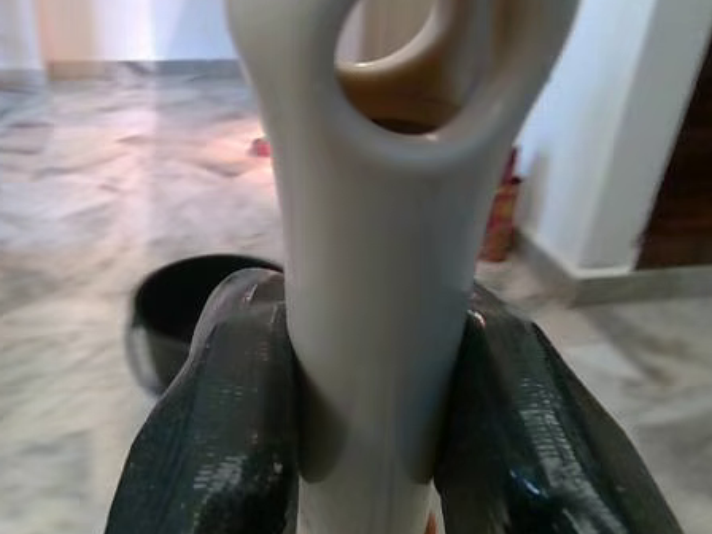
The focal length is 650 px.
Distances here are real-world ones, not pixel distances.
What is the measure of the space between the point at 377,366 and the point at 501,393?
1.4 cm

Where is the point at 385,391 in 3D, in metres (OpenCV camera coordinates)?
(0.003, 0.014, 0.072)

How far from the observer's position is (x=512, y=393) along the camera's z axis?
0.071 meters

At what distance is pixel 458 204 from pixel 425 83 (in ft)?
0.043

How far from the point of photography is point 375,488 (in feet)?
0.275

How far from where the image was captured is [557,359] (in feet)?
0.254

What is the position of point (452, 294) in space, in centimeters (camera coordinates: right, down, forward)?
(1.0, 0.3, 6.8)

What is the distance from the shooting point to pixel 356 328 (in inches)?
2.64

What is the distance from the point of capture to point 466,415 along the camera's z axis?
76 mm

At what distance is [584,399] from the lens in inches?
2.80

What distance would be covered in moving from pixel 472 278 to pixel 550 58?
24 millimetres

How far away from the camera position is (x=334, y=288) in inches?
2.57

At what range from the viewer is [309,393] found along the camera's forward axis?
0.075 m

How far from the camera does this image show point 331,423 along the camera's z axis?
0.251ft

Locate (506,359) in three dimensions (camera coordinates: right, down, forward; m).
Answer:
(0.017, 0.011, 0.075)
